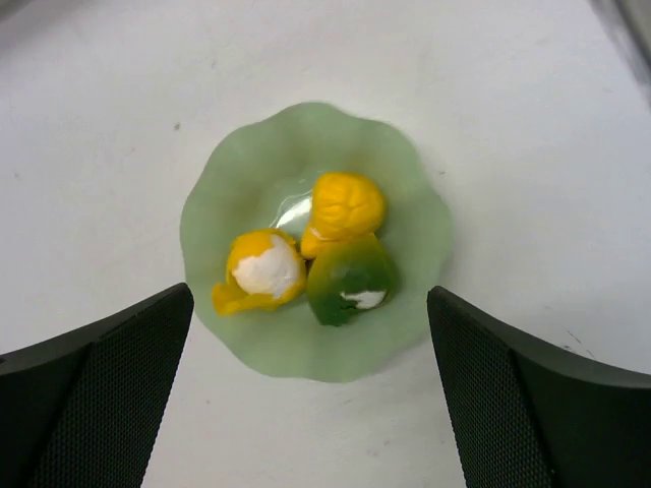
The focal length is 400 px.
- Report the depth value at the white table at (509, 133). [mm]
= 350
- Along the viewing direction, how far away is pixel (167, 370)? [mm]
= 129
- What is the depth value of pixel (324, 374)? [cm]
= 32.2
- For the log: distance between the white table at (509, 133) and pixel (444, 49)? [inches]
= 3.8
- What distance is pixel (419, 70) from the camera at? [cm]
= 36.5
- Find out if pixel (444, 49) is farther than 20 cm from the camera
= Yes
